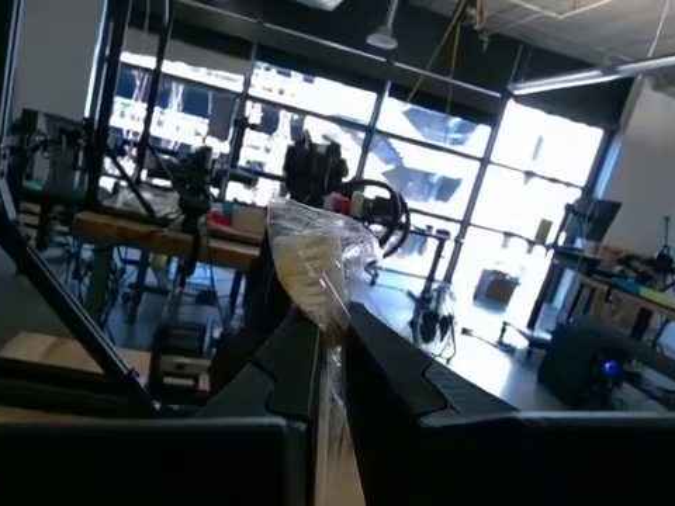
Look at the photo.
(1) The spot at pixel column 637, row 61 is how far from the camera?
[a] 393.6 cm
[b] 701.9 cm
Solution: [a]
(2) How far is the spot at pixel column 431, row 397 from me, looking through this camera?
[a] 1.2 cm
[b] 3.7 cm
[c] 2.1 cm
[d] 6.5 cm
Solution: [d]
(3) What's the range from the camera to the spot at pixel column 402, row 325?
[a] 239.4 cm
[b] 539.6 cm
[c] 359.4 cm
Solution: [c]
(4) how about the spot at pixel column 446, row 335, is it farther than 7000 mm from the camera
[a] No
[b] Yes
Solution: [a]
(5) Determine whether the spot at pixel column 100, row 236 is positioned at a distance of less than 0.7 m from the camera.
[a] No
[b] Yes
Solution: [a]
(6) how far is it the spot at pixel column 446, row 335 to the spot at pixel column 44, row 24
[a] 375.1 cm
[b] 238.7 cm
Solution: [a]
